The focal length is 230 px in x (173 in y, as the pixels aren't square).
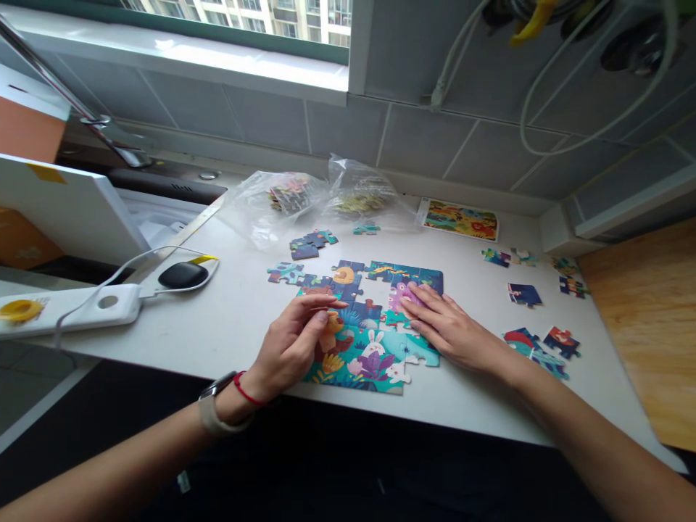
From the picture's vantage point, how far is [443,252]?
425 mm

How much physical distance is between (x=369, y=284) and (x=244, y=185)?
275 mm

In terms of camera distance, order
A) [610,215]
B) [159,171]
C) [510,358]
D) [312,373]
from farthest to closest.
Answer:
[159,171] → [610,215] → [312,373] → [510,358]

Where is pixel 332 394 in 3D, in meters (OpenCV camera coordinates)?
(-0.018, 0.212, 0.283)

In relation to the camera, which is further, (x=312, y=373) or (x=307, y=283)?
(x=307, y=283)

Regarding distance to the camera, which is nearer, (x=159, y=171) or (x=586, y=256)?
(x=586, y=256)

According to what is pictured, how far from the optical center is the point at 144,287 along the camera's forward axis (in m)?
0.344

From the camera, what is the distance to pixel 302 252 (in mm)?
408

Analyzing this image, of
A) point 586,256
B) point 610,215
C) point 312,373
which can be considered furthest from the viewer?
point 586,256

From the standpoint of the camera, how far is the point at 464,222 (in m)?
0.464

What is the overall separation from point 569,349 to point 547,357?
4.9 cm

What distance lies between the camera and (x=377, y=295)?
1.205 feet

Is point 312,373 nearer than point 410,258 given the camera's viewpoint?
Yes

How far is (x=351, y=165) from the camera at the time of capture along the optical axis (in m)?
0.389

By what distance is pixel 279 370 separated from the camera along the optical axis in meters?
0.242

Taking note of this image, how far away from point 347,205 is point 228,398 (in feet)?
1.332

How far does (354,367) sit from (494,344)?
0.587 feet

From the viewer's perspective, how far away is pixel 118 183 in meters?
0.584

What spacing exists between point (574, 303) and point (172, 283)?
66.0 centimetres

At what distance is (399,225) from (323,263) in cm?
18.5

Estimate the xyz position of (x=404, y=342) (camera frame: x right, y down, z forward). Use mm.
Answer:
(82, 154, 323)

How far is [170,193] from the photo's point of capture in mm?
569

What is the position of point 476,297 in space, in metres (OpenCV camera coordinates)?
(0.220, 0.082, 0.370)
